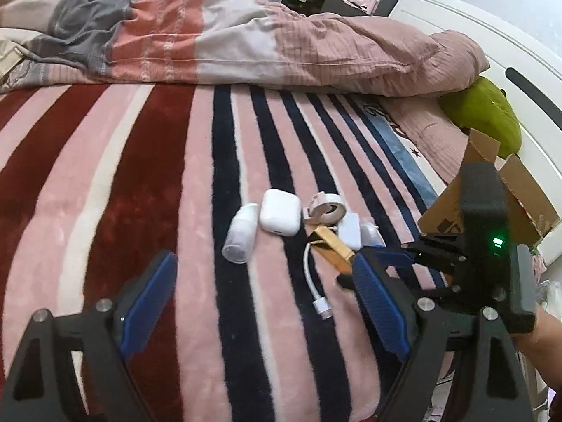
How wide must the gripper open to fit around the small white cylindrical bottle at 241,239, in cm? roughly 2.5 centimetres
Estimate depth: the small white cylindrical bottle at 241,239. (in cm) That's 21.6 centimetres.
